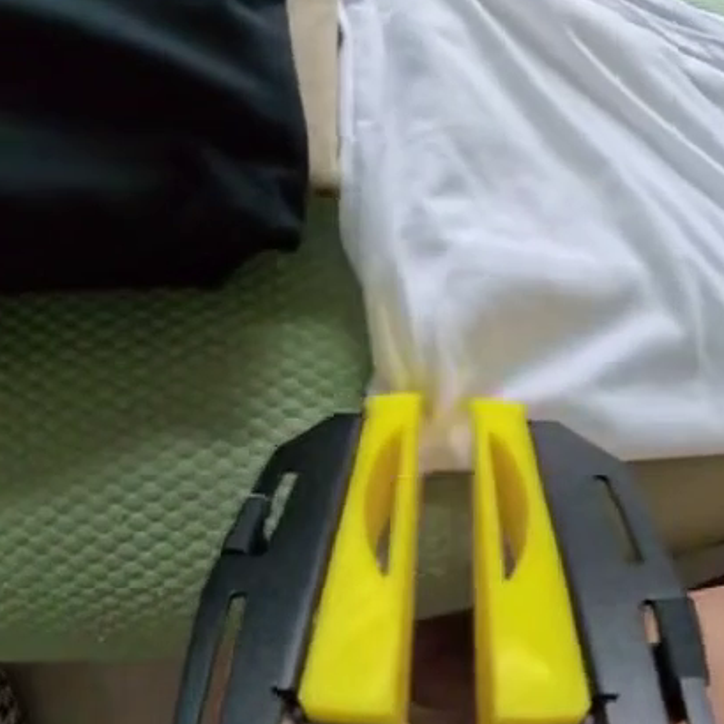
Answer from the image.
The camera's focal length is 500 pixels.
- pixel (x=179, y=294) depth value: 7.0 inches
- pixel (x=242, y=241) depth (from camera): 5.7 inches
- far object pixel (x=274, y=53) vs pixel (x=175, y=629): pixel (x=175, y=629)
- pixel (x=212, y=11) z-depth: 5.2 inches
